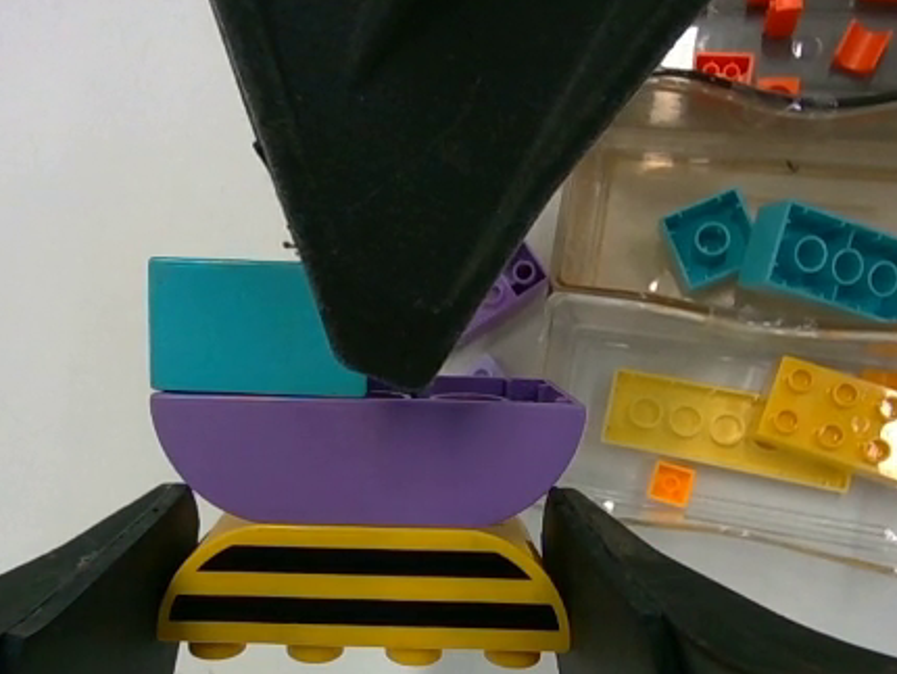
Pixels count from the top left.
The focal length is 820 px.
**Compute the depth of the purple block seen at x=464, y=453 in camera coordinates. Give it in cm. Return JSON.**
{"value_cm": 11.8}

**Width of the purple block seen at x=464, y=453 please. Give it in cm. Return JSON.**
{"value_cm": 1.9}

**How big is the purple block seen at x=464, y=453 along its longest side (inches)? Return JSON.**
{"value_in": 2.3}

